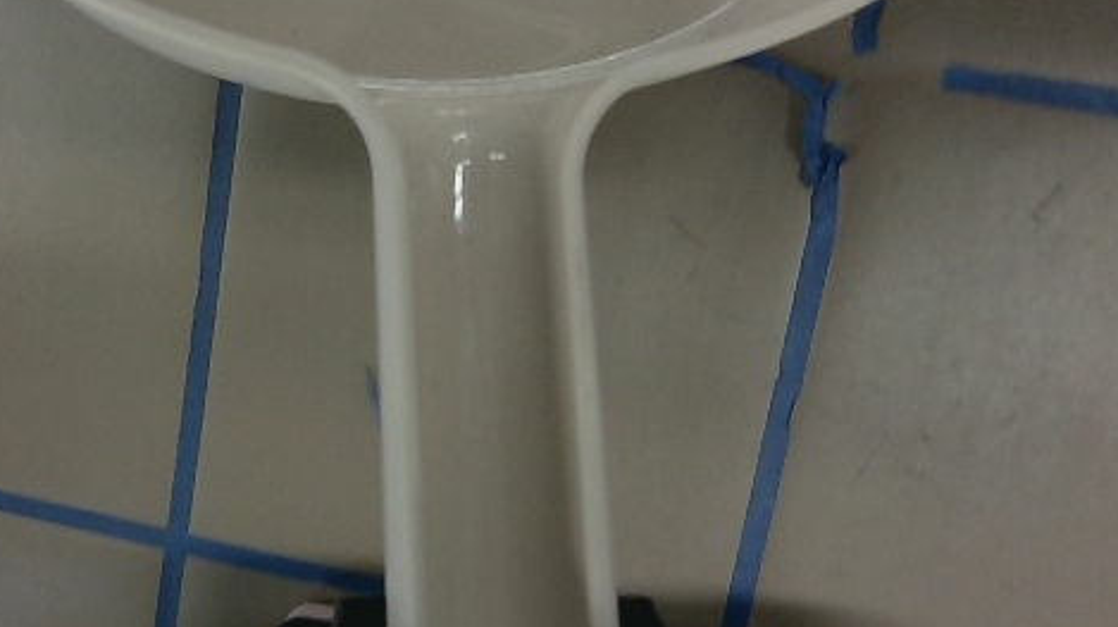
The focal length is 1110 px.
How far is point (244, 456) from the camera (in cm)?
46.8
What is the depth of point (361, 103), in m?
0.158
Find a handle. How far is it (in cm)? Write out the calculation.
Position in the image: (501, 582)
Opposite edges: (385, 472), (602, 461)
Apparent size = sqrt((602 - 385)^2 + (472 - 461)^2) = 217 px
True size: about 2.9 cm
Distance = focal length * true size / apparent size = 1110 * 2.9 / 217 = 14.8 cm
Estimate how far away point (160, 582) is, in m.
0.484
